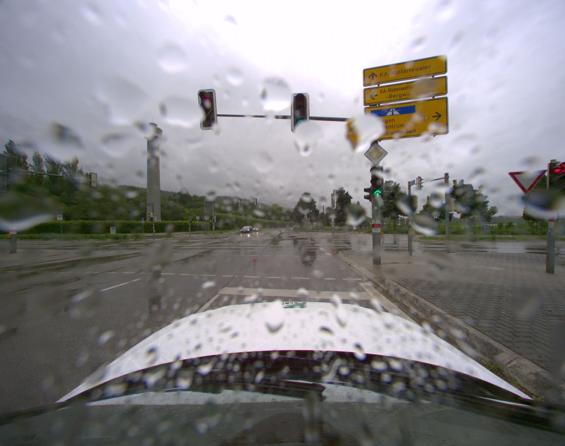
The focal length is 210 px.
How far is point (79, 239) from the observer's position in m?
26.5

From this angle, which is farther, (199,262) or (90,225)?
(90,225)

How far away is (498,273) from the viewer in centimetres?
619

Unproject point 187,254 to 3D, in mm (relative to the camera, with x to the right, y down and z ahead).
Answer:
(-5265, 1702, 11263)

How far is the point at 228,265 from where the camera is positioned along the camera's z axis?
25.8ft

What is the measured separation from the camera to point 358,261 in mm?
8039

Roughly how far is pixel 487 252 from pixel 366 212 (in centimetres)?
683

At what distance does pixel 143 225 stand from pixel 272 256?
149 ft

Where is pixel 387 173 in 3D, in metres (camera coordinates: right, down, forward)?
(3.63, -1.70, 7.57)

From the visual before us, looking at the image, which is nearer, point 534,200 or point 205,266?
point 205,266

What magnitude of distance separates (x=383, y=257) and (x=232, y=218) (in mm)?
46320

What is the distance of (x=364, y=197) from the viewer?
798cm

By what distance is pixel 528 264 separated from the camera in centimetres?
740

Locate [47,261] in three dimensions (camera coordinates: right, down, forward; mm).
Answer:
(-11567, 1877, 10237)

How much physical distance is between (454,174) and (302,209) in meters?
46.6

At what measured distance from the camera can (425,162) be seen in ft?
23.9

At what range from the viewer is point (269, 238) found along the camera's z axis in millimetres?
22516

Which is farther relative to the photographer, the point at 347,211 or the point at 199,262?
the point at 347,211

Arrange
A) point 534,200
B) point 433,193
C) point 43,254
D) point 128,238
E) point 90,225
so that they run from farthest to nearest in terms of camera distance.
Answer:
point 433,193 → point 90,225 → point 534,200 → point 128,238 → point 43,254

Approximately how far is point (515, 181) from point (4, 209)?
83.5 feet

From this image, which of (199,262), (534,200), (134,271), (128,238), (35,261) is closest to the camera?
(134,271)

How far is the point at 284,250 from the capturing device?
1201 cm

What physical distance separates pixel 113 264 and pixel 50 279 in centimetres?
221
